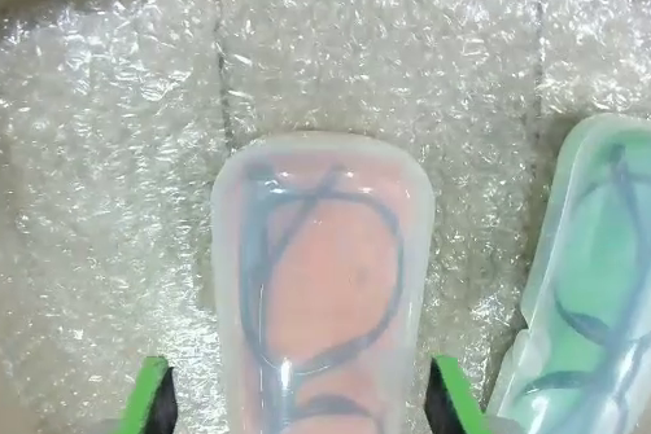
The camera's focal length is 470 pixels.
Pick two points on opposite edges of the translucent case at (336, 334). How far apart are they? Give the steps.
Real size ~ 7.1 cm
Endpoints: (219, 334), (415, 334)
Size in the image = 415 - 219 = 196 px
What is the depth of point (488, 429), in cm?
10.4
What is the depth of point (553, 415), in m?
0.15
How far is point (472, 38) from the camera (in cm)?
12.6
